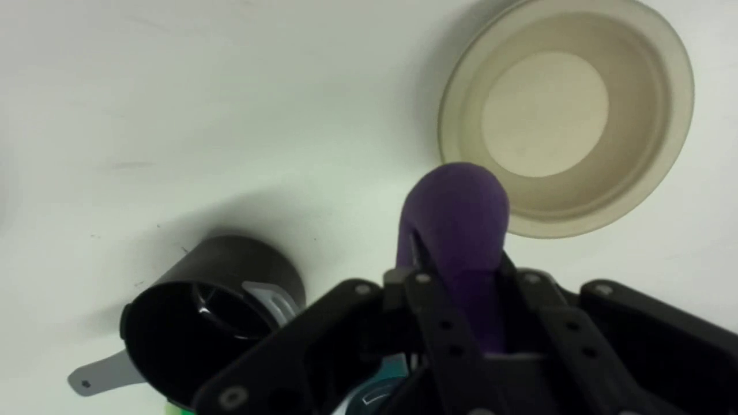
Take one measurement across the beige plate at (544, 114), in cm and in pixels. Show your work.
Actual span ≈ 15.5 cm
Edges: (490, 22), (650, 192)
Apparent span = √((650 − 490)² + (192 − 22)²) = 233 px
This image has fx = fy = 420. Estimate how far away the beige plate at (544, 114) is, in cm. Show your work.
Distance = focal length × actual span ÷ apparent span = 420 × 15.5 ÷ 233 = 27.9 cm
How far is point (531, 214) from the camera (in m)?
0.300
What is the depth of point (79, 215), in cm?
35.0
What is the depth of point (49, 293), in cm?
38.0
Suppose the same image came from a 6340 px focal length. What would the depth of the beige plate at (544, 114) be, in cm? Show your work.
Distance = focal length × actual span ÷ apparent span = 6340 × 15.5 ÷ 233 = 421.8 cm
